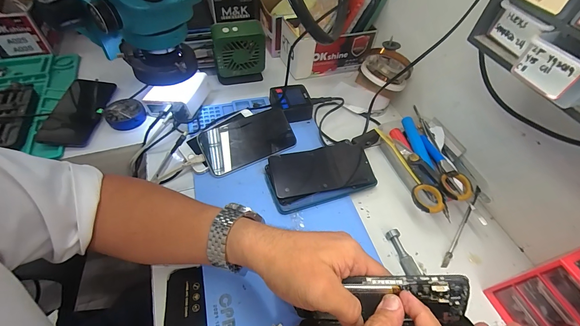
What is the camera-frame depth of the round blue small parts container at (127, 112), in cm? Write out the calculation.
Opposite edges: (102, 114), (146, 114)
Physical span parallel to the image plane ~ 7.8 cm
Span in pixels = 146 - 102 = 44 px
Focal length ~ 270 px
Distance = focal length * physical span / span in pixels = 270 * 7.8 / 44 = 47.9 cm
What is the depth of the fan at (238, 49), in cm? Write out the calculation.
Opposite edges: (238, 21), (238, 76)
Physical span parallel to the image plane ~ 11.0 cm
Span in pixels = 76 - 21 = 55 px
Distance = focal length * physical span / span in pixels = 270 * 11.0 / 55 = 54.0 cm
